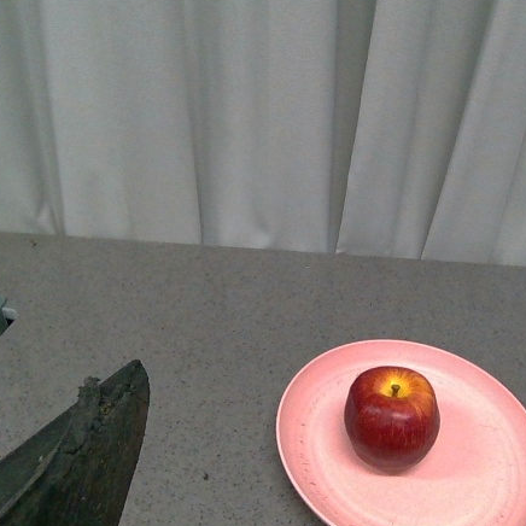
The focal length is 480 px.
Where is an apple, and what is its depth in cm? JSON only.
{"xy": [390, 413], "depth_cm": 36.1}
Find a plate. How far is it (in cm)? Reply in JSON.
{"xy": [471, 501], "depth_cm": 37.8}
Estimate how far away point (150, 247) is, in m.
0.711
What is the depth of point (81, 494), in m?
0.073
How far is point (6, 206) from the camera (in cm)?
70.5
